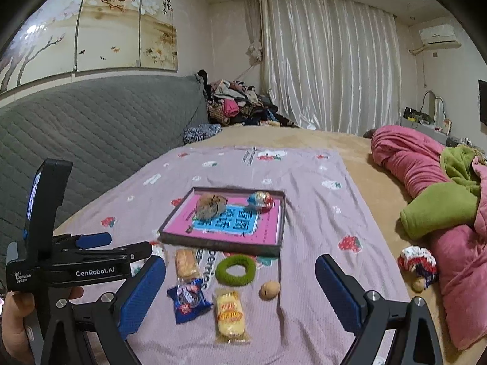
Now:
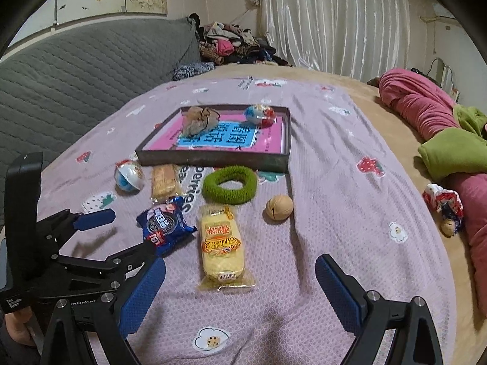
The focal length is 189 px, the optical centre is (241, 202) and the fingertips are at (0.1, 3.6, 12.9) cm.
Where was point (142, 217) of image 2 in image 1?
[172, 292]
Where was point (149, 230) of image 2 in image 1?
[180, 303]
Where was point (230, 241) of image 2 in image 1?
[236, 313]
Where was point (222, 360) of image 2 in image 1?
out of view
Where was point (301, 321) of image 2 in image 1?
[281, 361]
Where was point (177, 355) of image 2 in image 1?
out of view
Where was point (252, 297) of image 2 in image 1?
[249, 347]
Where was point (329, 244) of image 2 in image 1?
[303, 314]
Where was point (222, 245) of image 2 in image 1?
[230, 316]
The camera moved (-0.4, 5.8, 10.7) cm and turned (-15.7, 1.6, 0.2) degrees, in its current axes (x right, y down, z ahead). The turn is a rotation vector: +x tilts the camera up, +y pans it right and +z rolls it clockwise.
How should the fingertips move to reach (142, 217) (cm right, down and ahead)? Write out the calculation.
Same point in image 1: (172, 292)
Lens distortion: large, but it mostly cancels out here
Without the rotation = (172, 292) rotated by (15.7, -1.6, -0.2) degrees = (172, 235)
Parallax in x = 172 - 142 = 30 px
Pixels from centre = 172 - 241 = -69 px
Depth = (focal length · move right - pixels from centre · move ahead) / parallax = (189 · (-0.4) - (-69) · 10.7) / 30 = (-75.6 - (-738.3)) / 30 = 662.7 / 30 = 22.1 cm
Right of the camera ≈ -12.9 cm
Down from the camera ≈ 2.0 cm
Offset = (right, down, depth) - fingertips = (-12.9, 2.0, 22.1) - (0.1, 3.6, 12.9) = (-13.0, -1.6, 9.2) cm
Between the fingers? no
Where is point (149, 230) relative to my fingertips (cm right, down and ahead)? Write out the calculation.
Same point in image 1: (180, 303)
Lens distortion: too large to triangulate
Depth by eye ≈ 20.0 cm
Right of the camera ≈ -10.7 cm
Down from the camera ≈ 3.3 cm
Offset = (right, down, depth) - fingertips = (-10.7, 3.3, 20.0) - (0.1, 3.6, 12.9) = (-10.8, -0.3, 7.1) cm
Between the fingers? no
